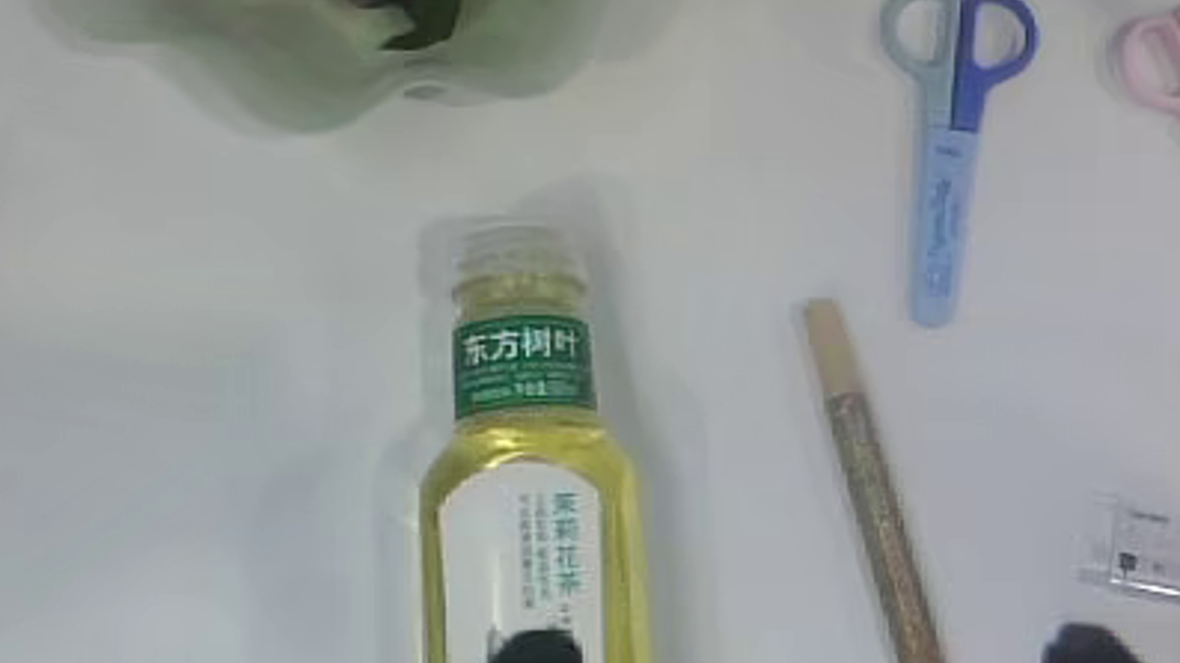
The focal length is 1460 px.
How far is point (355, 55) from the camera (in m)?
0.483
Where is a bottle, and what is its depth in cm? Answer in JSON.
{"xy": [530, 495], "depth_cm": 39.8}
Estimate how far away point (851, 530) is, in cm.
46.5
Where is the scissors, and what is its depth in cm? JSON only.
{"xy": [952, 81], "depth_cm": 49.9}
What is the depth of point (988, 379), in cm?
48.0
